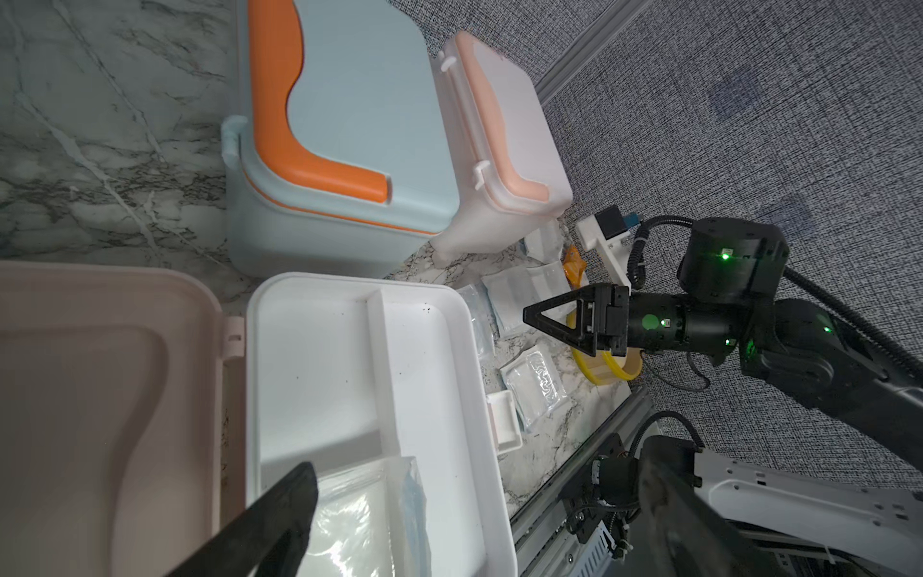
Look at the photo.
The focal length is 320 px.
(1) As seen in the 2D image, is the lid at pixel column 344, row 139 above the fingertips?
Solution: yes
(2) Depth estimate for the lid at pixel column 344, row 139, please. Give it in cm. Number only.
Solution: 21.1
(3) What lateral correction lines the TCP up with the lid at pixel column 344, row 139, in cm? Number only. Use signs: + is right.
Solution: -8.3
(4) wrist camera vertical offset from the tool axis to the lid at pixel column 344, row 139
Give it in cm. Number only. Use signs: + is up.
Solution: +7.8
